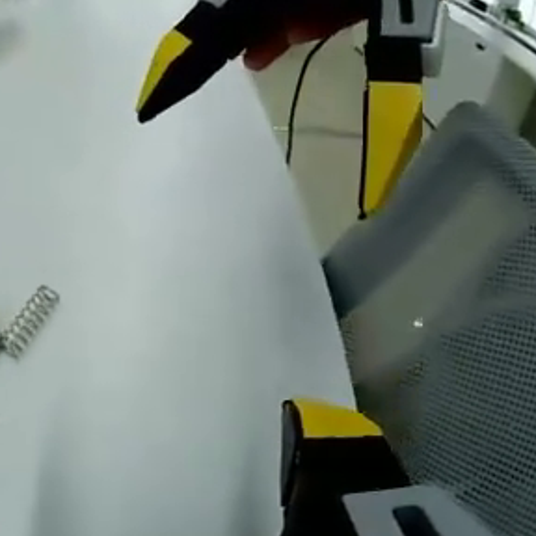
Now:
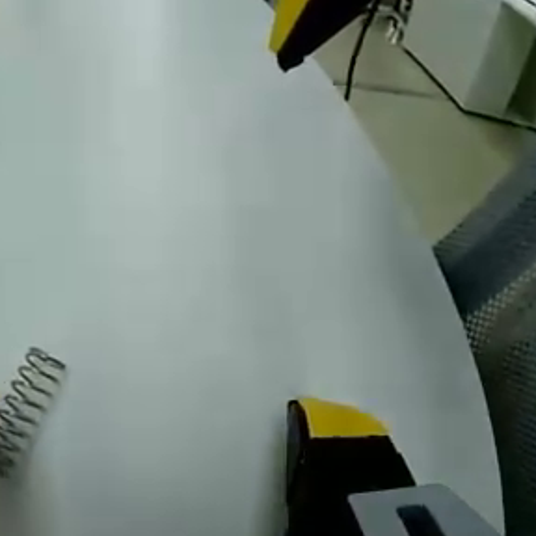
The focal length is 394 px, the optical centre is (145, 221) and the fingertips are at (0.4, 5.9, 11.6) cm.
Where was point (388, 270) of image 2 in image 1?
[285, 287]
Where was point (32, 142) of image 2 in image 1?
[58, 174]
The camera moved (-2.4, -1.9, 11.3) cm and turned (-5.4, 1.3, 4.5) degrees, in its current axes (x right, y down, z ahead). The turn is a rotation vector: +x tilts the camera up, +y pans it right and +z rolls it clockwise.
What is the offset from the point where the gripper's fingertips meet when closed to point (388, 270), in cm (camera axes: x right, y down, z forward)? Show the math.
Same point in image 1: (285, 287)
Lens distortion: too large to triangulate
Depth ≈ 16.7 cm
Right of the camera ≈ 12.0 cm
Down from the camera ≈ 2.4 cm
Offset = (right, down, depth) − fingertips = (12.0, 2.4, 16.7) − (0.4, 5.9, 11.6) = (11.6, -3.5, 5.1) cm
If I closed now, would that point be between the fingertips? no
